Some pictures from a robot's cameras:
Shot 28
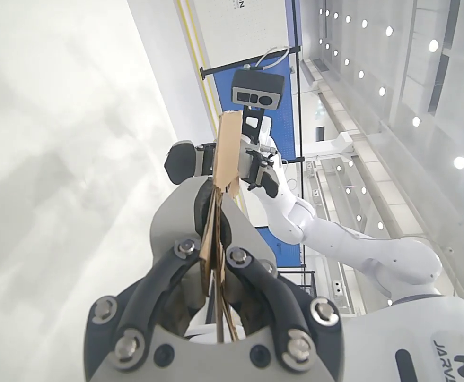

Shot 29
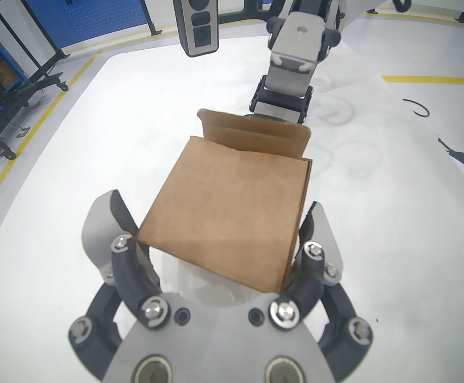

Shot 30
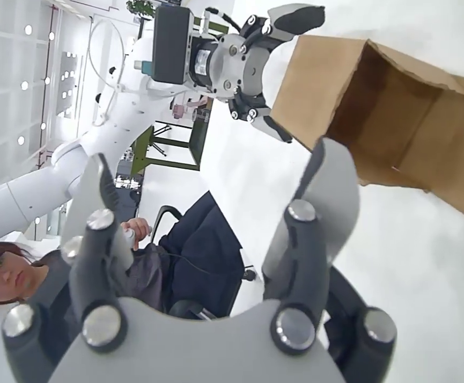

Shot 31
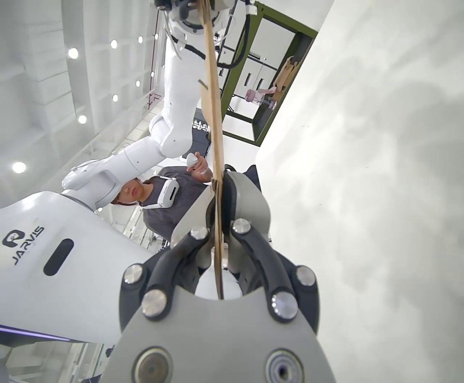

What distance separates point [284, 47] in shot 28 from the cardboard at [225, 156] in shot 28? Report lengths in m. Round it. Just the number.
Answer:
3.0
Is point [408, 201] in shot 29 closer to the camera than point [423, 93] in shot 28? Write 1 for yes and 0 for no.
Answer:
1
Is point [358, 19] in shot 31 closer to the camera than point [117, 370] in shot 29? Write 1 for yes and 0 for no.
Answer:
0
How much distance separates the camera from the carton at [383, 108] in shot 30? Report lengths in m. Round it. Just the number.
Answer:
0.2
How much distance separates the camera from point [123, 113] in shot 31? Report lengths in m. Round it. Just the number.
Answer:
5.5
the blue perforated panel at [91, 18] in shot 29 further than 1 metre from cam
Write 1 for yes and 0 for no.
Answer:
1
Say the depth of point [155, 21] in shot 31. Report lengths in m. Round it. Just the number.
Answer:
5.5
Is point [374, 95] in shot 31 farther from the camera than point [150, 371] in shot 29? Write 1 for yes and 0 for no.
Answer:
1
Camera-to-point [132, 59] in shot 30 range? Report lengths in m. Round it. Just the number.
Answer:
0.3
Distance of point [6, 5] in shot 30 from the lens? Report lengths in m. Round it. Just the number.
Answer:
4.1
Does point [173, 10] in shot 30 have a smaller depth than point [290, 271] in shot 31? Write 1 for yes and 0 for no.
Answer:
0
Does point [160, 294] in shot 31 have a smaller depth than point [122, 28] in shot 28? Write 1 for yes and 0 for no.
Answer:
1
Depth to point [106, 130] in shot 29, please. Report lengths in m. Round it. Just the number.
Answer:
0.3
